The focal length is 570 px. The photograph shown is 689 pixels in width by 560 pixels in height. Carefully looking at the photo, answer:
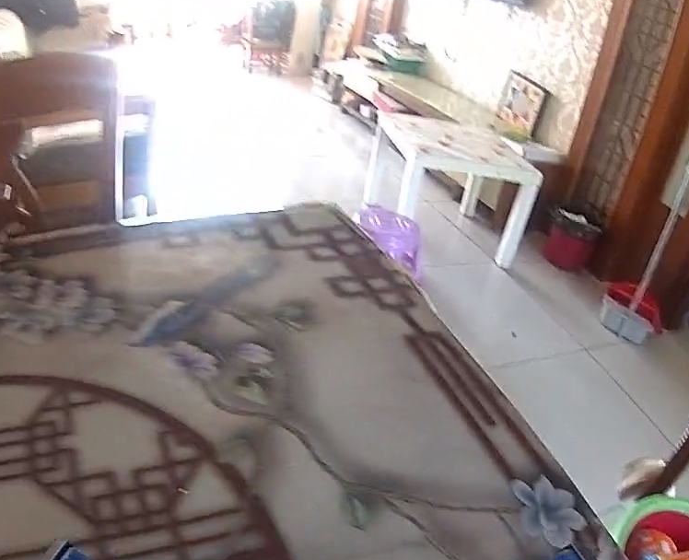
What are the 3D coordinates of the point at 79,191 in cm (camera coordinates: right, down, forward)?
(-95.7, -36.1, 191.5)

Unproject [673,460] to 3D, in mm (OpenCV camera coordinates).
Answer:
(436, 214, 625)

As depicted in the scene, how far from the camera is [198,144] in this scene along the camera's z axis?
119.27 inches

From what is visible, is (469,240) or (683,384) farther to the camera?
(469,240)

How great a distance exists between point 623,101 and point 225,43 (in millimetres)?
3775

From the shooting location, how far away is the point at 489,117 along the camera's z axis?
3012mm

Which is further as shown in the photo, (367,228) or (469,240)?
(469,240)

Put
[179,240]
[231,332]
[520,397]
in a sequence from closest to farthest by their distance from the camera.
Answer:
[231,332]
[179,240]
[520,397]

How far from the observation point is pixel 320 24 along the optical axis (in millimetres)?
4761

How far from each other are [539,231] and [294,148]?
4.575 ft

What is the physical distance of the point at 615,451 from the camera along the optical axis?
5.004ft

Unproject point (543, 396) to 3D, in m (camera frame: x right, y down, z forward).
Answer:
(0.626, 0.346, 1.677)

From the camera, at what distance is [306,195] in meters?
2.60

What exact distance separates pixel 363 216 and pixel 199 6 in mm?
3743

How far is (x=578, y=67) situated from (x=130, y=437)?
9.015 ft

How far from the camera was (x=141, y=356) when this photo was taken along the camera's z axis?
45.3 centimetres

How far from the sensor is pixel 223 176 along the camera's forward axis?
2.67 metres

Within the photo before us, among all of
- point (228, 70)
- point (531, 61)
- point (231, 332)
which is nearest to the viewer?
point (231, 332)

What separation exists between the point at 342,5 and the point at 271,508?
4.75 m

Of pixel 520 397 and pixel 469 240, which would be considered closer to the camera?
pixel 520 397

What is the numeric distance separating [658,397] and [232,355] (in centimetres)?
183.2

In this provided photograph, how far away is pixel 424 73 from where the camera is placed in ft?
11.95

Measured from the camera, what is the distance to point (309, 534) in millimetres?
336
